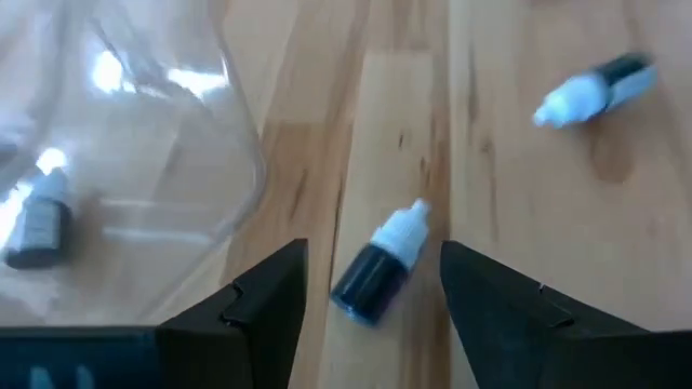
Input: To center the white cap at (401, 232) on the gripper's axis, what sideways and vertical motion is required, in centimeters? Return JSON. Use signs: + is right and down.
Output: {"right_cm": 0.8, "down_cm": -0.1}
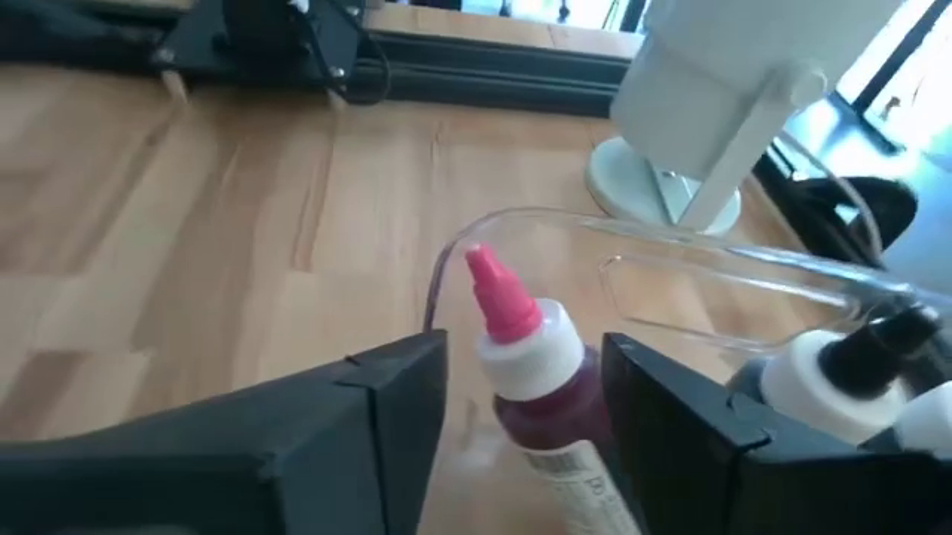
Input: To center the dark white-necked bottle at (856, 357) on the gripper's axis, what sideways and vertical motion is required, in centimeters? Return JSON. Use signs: + is right and down.
Output: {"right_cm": 7.5, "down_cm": 0.2}
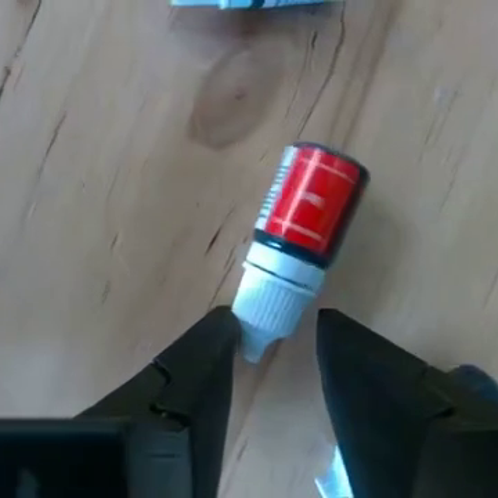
Input: To center the red-labelled bottle at (306, 220) on the gripper's axis, what sideways and vertical motion is required, in centimeters? Return JSON. Count right and down as positive.
Output: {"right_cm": 0.2, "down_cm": -3.3}
